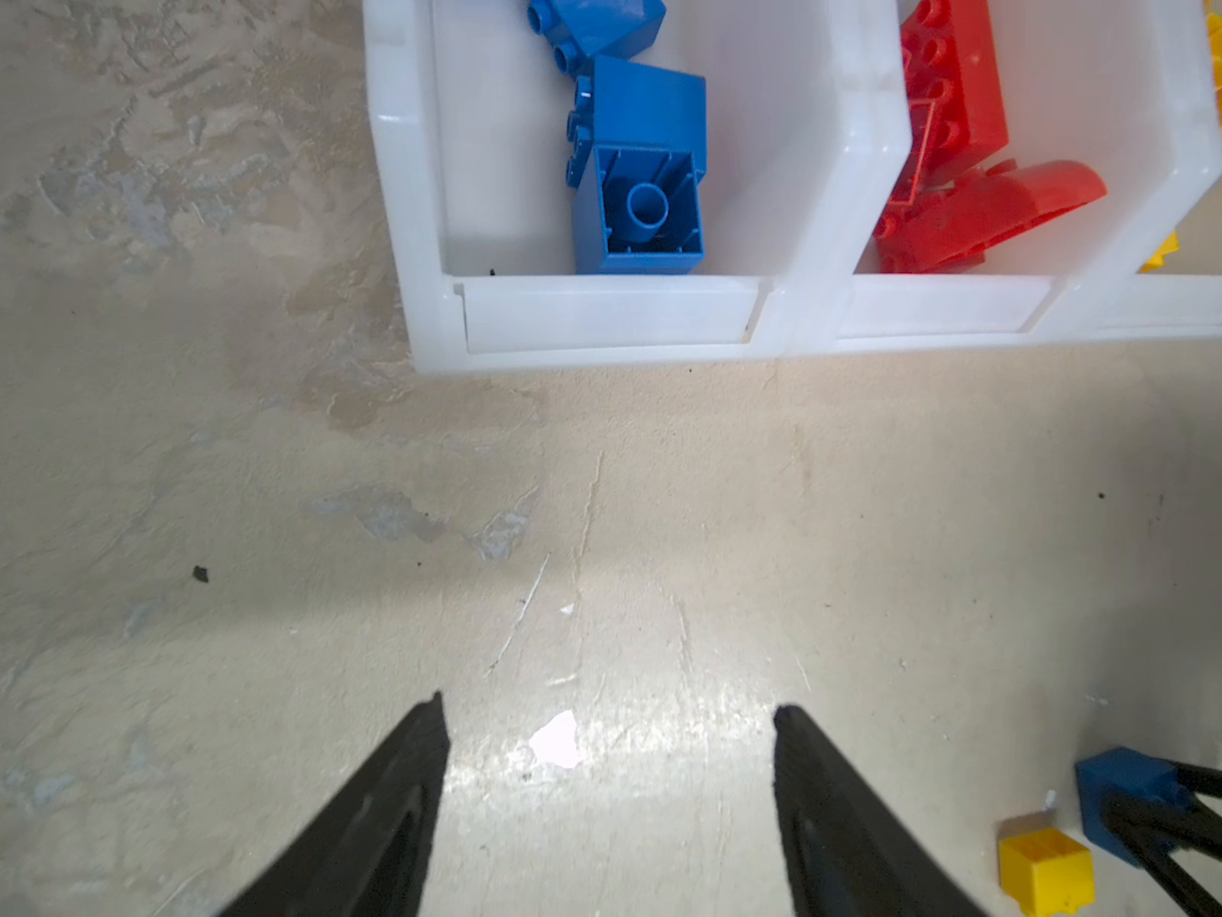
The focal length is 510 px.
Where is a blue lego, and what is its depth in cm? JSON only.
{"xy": [634, 208], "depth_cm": 16.0}
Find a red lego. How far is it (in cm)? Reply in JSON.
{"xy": [950, 62], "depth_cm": 20.1}
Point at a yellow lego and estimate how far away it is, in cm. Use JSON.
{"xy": [1046, 870], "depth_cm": 20.5}
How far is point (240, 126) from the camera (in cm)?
16.9
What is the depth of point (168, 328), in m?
0.16
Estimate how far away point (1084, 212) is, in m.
0.18
